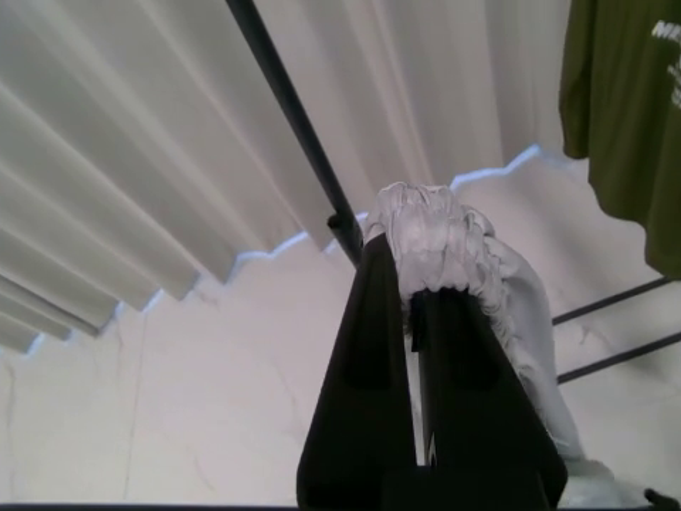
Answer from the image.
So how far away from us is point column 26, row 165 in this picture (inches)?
Estimated at 46.4 inches.
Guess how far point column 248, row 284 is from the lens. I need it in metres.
Its depth is about 1.623 metres.
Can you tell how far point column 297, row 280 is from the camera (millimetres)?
It's 1555 millimetres away.
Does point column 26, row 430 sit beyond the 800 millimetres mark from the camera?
yes
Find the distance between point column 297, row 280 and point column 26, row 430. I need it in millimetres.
The distance is about 1072 millimetres.
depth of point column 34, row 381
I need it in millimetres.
Depth: 1725 millimetres.
